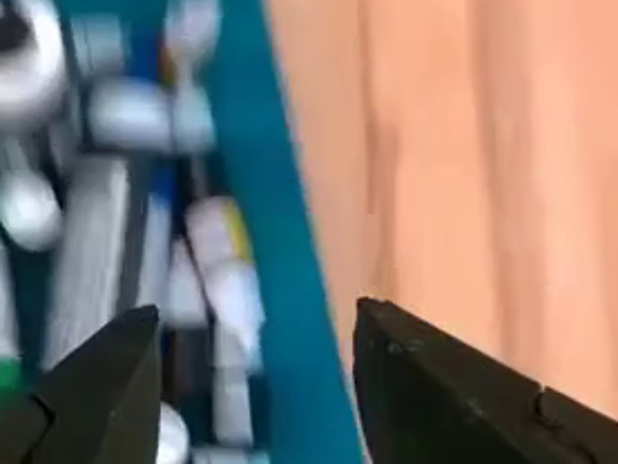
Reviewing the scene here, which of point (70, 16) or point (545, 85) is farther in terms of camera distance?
point (545, 85)

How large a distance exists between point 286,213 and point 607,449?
0.186 m

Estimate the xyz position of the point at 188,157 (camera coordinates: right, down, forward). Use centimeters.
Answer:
(-3.9, -2.4, 22.7)

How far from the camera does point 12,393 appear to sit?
18.1 centimetres

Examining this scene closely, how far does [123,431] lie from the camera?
0.073m

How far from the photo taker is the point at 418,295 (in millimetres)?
273

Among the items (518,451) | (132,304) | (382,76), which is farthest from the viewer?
(382,76)

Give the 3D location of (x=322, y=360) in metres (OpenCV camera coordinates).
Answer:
(0.003, 0.043, 0.249)

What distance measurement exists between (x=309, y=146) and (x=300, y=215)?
0.028m

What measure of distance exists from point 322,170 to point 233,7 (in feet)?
0.217

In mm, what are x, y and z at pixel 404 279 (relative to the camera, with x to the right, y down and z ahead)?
(33, 17, 275)

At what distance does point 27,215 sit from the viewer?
19.0cm

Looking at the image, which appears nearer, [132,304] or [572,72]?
[132,304]

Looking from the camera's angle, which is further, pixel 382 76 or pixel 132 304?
pixel 382 76

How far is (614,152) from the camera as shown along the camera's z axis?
30.3cm

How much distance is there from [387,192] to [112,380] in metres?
0.204

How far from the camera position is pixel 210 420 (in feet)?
0.720

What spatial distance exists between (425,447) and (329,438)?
16.8cm

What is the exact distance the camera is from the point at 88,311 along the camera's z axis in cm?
19.6

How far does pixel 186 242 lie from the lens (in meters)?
0.221

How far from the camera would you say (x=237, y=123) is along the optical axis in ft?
0.813

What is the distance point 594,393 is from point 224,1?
0.200 metres

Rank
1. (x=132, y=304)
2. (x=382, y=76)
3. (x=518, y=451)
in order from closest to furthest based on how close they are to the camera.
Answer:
1. (x=518, y=451)
2. (x=132, y=304)
3. (x=382, y=76)
